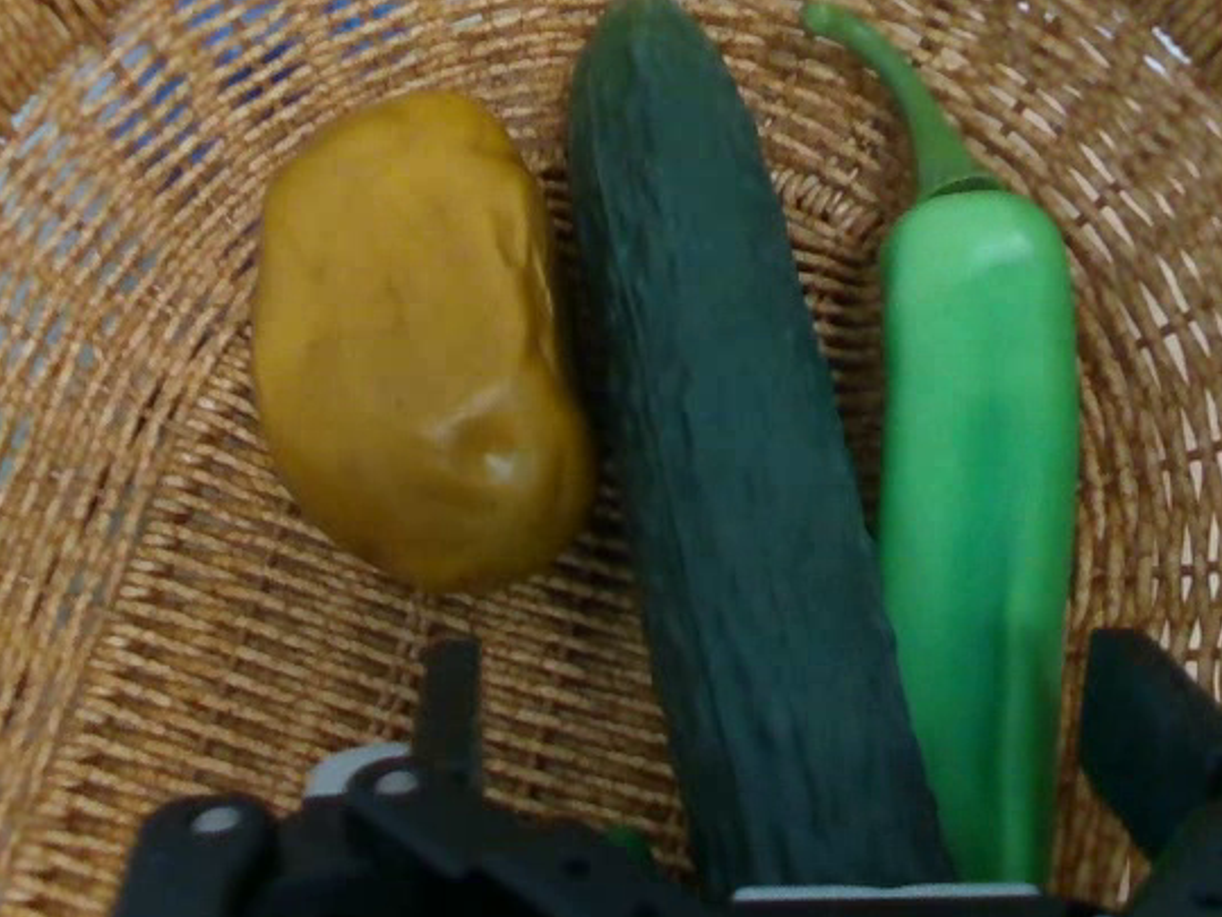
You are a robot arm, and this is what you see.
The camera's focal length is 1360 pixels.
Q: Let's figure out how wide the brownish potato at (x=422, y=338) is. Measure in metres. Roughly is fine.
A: Roughly 0.05 m.
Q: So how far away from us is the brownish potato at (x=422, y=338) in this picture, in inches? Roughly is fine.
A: It's roughly 9 in from the lens.
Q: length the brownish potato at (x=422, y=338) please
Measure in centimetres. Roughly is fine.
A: 9 cm or so.
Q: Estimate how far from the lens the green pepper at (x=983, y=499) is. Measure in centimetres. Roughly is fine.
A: 22 cm.
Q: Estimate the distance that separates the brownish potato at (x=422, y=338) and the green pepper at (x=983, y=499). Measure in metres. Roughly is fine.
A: About 0.10 m.
